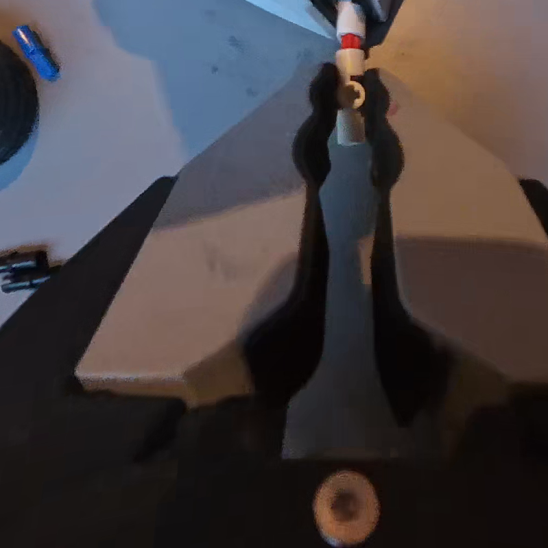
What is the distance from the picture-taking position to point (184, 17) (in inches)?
5.91

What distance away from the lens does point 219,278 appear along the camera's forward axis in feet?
0.267

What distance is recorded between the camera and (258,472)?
0.060 meters

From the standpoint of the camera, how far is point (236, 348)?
74 mm

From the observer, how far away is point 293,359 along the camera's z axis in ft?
0.257

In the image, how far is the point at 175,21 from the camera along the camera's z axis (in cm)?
15.1

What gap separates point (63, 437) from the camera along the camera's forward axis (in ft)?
0.228
